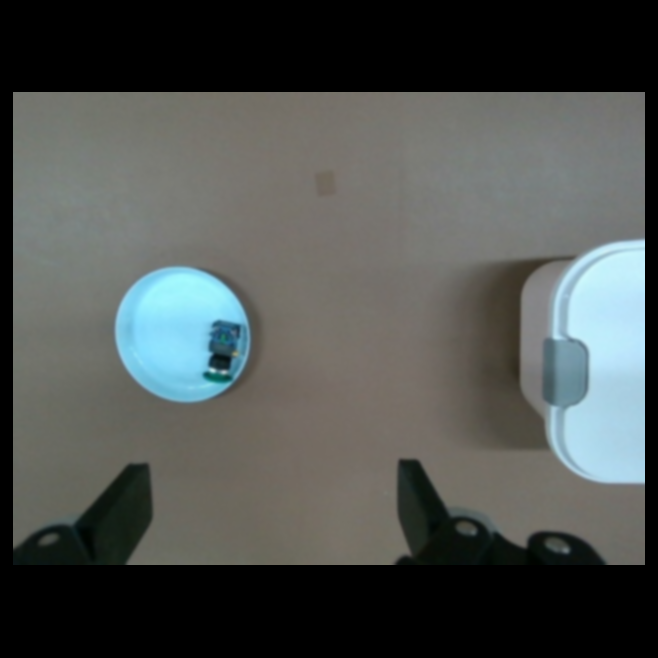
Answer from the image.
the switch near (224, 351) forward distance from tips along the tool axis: 38 centimetres
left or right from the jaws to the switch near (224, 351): left
